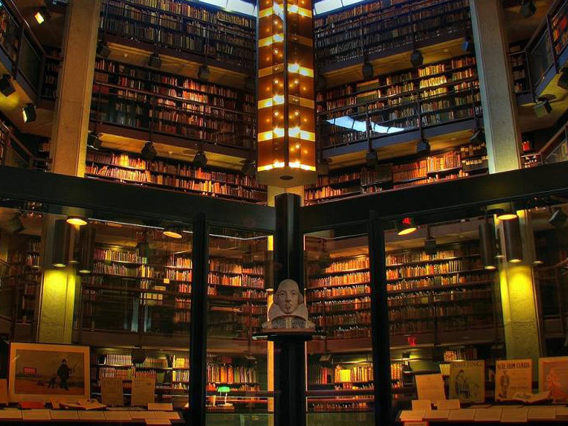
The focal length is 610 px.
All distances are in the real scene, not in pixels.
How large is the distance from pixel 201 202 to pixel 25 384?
5.26ft

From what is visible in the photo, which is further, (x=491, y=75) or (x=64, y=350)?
(x=491, y=75)

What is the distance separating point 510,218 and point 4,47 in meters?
7.99

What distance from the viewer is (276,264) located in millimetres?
4403

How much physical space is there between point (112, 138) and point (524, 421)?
353 inches

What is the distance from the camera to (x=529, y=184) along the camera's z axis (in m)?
3.89

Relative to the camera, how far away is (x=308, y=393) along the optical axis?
4.16 metres

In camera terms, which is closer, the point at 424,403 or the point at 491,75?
the point at 424,403

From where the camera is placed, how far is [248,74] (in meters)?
12.2

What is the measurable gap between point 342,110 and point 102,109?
4.61 m

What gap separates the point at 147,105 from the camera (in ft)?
37.2

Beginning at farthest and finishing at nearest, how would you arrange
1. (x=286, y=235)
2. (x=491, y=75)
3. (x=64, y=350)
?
(x=491, y=75)
(x=286, y=235)
(x=64, y=350)

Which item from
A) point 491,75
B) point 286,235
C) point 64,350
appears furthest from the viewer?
point 491,75

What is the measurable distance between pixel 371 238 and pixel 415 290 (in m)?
0.46

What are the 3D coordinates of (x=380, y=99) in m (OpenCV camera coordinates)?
(1.81, -2.12, 11.44)

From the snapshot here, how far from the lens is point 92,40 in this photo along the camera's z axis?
35.0 ft

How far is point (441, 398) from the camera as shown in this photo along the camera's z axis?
12.5ft

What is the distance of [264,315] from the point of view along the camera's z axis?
4278mm

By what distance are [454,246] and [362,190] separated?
25.6 ft

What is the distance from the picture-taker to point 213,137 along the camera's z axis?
11619 millimetres

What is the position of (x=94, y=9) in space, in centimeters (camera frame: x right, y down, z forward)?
(-335, -359, 1080)

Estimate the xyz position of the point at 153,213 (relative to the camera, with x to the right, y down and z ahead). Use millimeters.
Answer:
(-897, 5, 4209)

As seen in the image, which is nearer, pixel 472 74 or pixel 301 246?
pixel 301 246
